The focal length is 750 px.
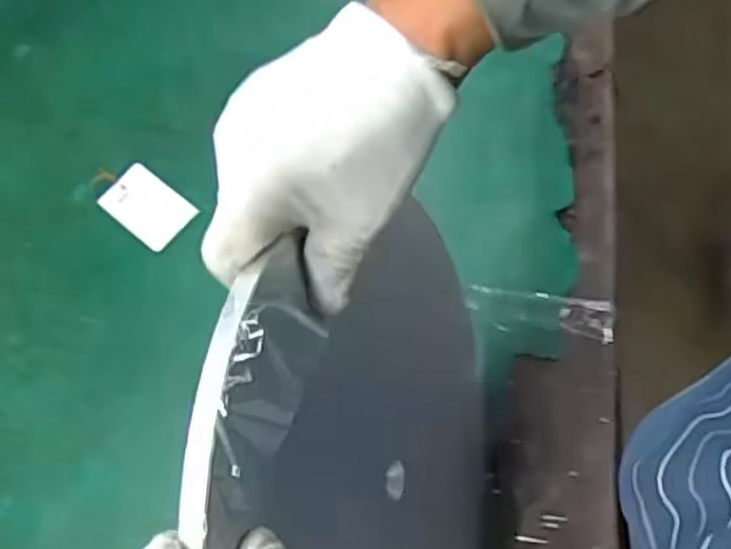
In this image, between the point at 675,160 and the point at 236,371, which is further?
the point at 675,160

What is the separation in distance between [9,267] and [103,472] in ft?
0.671

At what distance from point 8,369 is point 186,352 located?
0.497 ft

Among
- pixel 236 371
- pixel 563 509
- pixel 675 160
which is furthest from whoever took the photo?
pixel 675 160

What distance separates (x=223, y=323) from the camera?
1.002 feet

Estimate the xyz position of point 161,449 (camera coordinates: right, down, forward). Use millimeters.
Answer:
(-164, 141, 608)

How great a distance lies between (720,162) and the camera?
1.399 meters

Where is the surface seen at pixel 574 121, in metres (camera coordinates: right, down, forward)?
(0.190, -0.139, 0.685)

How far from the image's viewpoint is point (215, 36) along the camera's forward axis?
0.753m

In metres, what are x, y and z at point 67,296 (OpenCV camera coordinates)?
(-0.262, 0.020, 0.665)

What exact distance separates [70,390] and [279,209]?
412 mm

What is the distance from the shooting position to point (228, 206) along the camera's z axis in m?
0.304

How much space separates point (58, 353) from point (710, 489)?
20.17 inches

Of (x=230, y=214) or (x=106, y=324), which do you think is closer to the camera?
(x=230, y=214)

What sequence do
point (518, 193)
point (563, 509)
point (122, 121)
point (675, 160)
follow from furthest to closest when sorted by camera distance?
point (675, 160) → point (122, 121) → point (518, 193) → point (563, 509)

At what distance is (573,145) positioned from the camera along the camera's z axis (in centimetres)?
65.9

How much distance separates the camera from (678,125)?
4.528 feet

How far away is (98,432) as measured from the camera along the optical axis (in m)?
0.614

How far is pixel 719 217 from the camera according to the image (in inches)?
55.30

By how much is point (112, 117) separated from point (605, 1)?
537 millimetres

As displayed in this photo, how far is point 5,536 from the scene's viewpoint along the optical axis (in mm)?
588

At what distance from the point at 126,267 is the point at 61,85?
7.97 inches

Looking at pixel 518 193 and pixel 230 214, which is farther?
pixel 518 193
